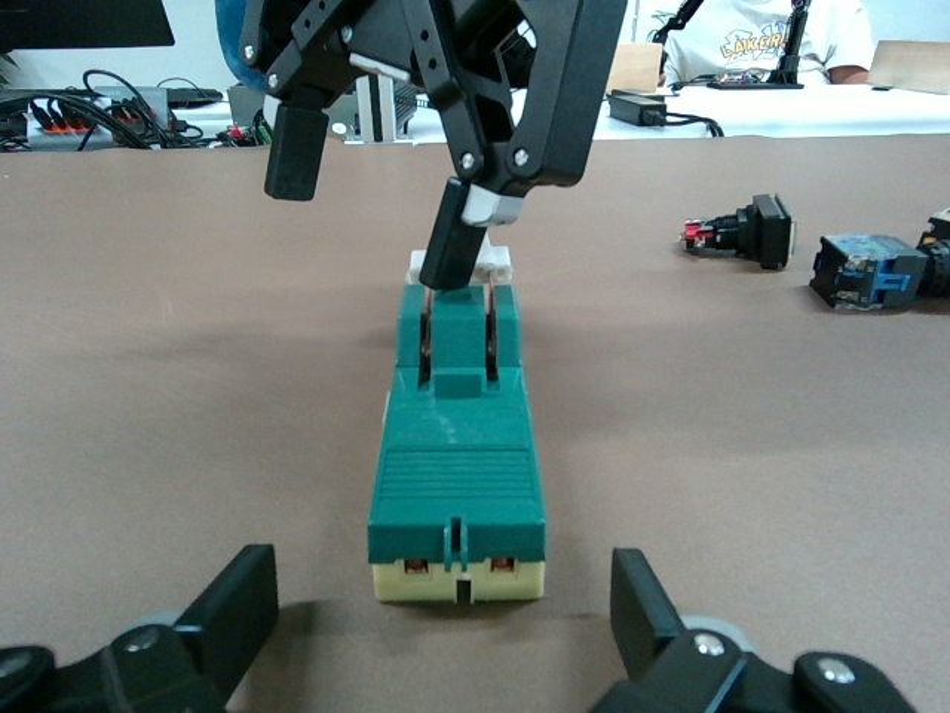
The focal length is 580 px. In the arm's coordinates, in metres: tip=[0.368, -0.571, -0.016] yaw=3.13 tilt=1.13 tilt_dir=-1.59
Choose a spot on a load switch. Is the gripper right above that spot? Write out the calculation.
Load switch: pixel (457, 446)
Spot straight below the gripper: (443, 580)
Offset right in the image ≈ 0.005 m
Offset up in the image ≈ 0.015 m
Image right, in the arm's axes = (cos(yaw), sin(yaw)) = (cos(3.13), sin(3.13)) = (-1.000, 0.012)
Image up, in the arm's axes = (-sin(yaw), cos(yaw)) = (-0.012, -1.000)
Move = offset right × image right + offset up × image up = 0.005 × (-1.000, 0.012) + 0.015 × (-0.012, -1.000) = (-0.005, -0.015) m
New position = tip + move = (0.368, -0.571) + (-0.005, -0.015) = (0.363, -0.586) m
Distance to move = √((-0.005)² + (-0.015)²) = 0.016 m
Lined up (within 0.02 m)? 0.016 < 0.02, so yes
